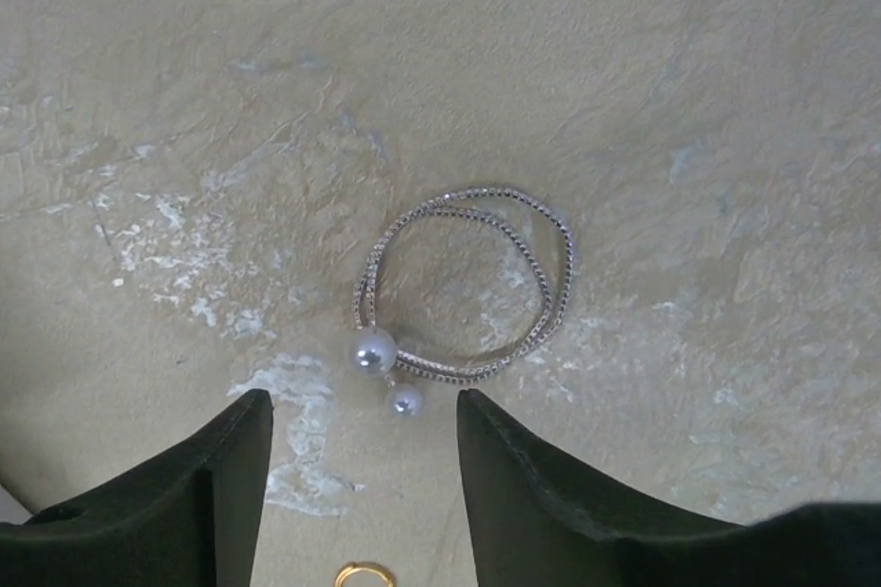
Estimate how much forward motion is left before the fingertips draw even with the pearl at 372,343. 3.2 centimetres.
